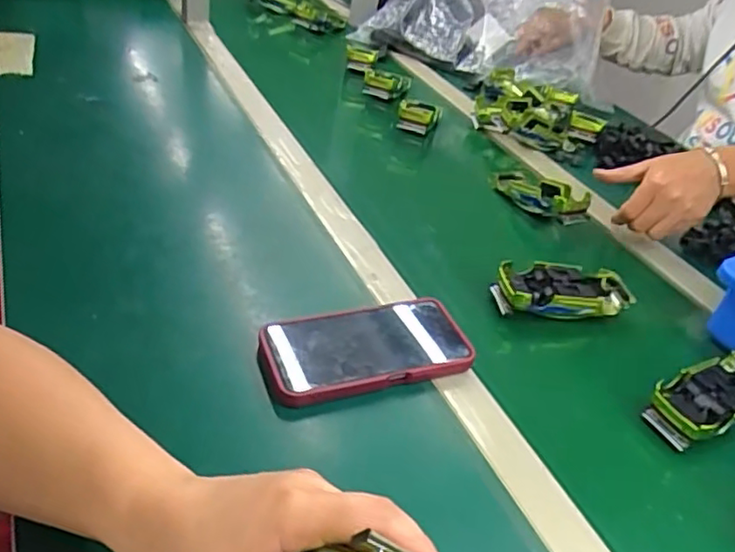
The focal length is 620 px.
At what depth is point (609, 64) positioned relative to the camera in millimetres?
1115

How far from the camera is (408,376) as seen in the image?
482 mm

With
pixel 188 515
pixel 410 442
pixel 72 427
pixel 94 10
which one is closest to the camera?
pixel 188 515

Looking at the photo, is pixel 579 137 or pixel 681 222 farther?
pixel 579 137

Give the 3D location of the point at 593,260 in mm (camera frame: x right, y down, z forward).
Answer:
(272, -19, 744)

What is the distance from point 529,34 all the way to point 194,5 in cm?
56.6

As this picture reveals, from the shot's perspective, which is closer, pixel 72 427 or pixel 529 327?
pixel 72 427

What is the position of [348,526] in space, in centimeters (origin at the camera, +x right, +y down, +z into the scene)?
(-0.8, 10.8, 26.6)

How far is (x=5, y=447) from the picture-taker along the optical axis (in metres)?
0.321

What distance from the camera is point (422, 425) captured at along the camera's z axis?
0.475m

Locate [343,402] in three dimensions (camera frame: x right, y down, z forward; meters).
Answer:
(-0.018, 0.097, 0.472)

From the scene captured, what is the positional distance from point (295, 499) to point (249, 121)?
64.1 centimetres

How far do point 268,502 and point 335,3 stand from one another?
1.245 m

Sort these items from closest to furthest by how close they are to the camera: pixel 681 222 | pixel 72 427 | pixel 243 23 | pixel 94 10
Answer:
pixel 72 427 < pixel 681 222 < pixel 94 10 < pixel 243 23

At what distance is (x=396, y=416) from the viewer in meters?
0.478

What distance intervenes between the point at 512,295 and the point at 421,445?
17.8 centimetres

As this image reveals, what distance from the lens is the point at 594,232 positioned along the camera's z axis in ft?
2.335

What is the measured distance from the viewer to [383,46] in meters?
1.078

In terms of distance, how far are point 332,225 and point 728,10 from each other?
0.803 metres

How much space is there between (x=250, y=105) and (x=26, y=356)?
1.896ft

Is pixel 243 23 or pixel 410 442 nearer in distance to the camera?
pixel 410 442

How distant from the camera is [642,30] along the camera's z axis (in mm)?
1059

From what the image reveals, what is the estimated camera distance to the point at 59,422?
0.327 m
